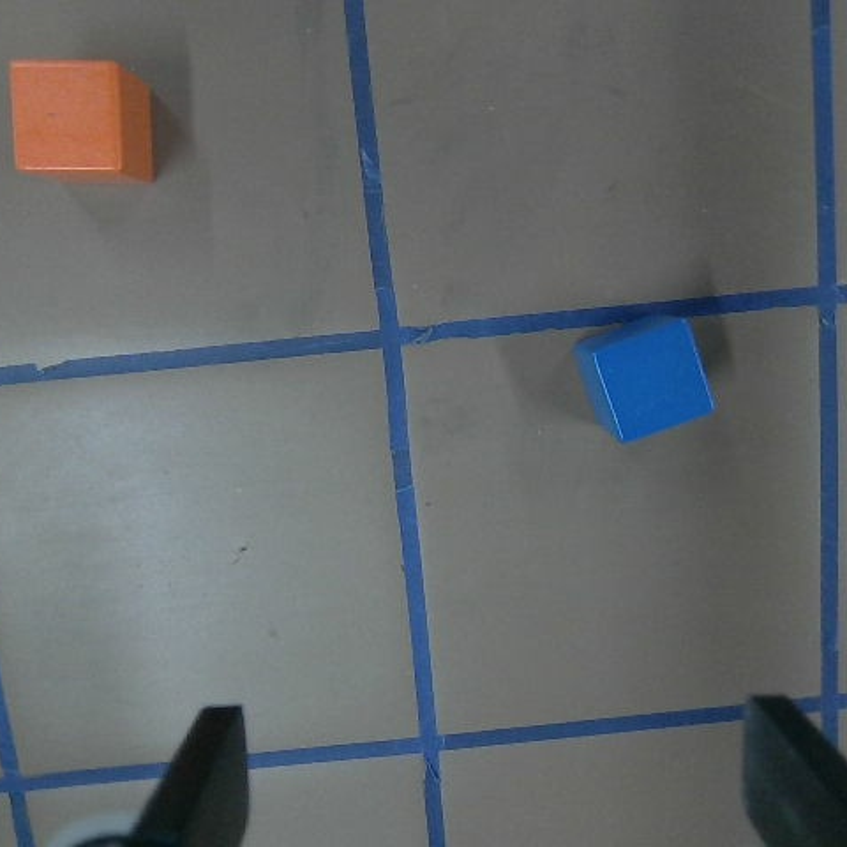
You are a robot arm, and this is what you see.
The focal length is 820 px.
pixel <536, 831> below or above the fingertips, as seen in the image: Below.
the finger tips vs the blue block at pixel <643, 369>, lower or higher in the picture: Lower.
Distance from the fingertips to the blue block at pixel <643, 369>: 0.266 metres.
